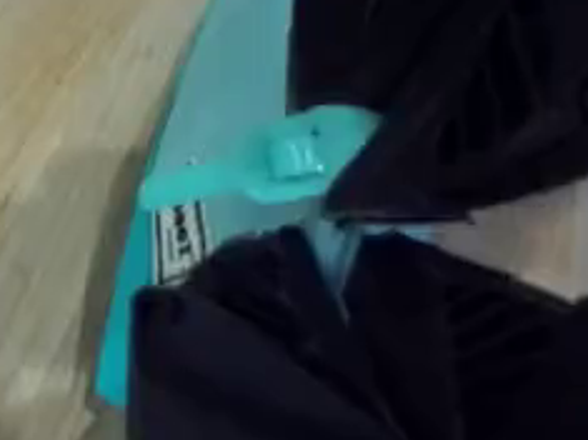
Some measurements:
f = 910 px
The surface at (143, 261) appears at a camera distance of 28 cm.
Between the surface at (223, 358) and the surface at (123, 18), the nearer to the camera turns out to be the surface at (223, 358).
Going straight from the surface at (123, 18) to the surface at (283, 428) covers 25 cm.
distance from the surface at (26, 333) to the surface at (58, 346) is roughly 1 cm
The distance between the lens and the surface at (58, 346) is 26 cm.
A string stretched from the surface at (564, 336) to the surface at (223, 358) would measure 6 cm.
